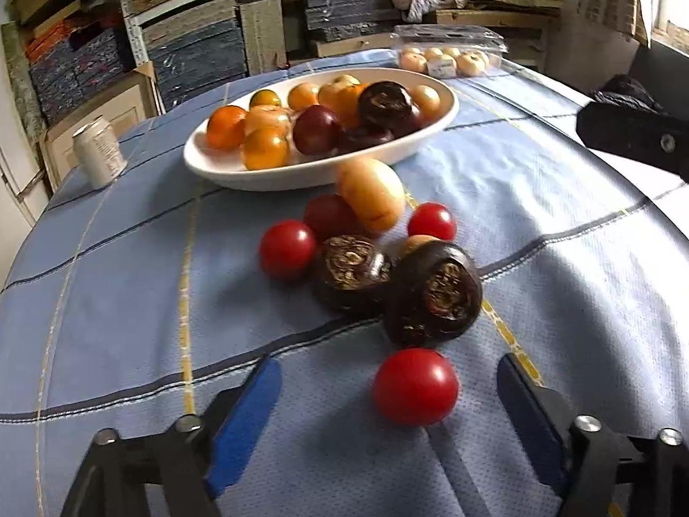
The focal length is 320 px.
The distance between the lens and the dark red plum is 17.1 cm.
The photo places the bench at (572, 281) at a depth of 16.3 cm.
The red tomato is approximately 3.3 cm in width.
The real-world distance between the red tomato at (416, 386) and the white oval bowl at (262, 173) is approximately 15.4 cm.
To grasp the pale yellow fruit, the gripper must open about 3.1 cm.
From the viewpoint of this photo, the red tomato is 10.8 cm away.
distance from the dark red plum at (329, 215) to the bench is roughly 14.2 cm
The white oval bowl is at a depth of 18.4 cm.
